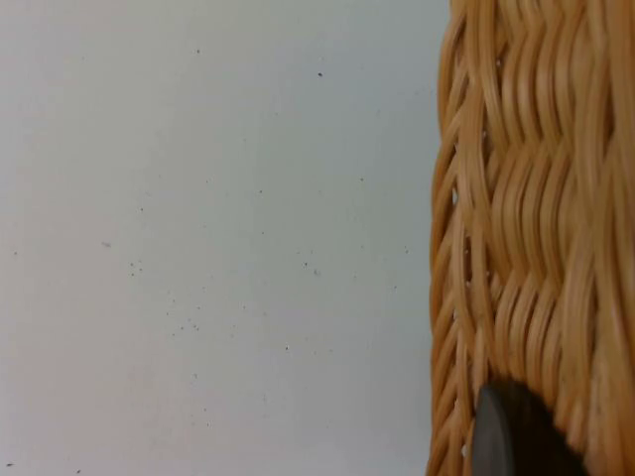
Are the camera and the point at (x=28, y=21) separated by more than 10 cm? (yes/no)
Yes
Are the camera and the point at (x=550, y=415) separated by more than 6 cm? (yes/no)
Yes
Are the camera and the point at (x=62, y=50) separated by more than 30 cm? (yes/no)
No
